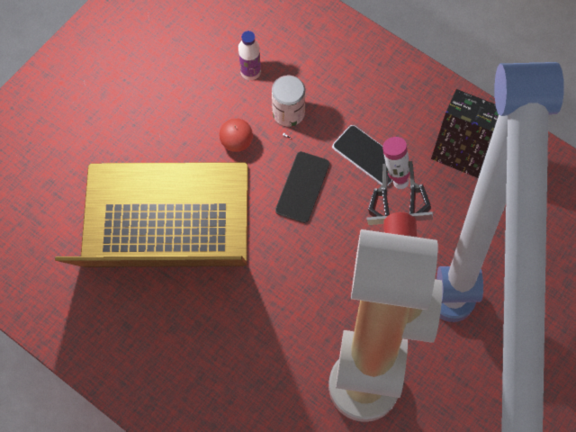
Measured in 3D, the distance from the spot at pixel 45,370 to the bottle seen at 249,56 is 116 centimeters.
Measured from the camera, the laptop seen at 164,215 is 209 centimeters away.
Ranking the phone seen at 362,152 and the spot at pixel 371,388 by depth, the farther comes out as the phone seen at 362,152.
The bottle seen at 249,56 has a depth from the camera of 213 centimeters.
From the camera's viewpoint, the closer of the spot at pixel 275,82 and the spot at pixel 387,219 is the spot at pixel 387,219.
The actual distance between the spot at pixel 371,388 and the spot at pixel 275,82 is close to 73 centimeters.
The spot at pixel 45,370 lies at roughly 272 centimeters from the camera.
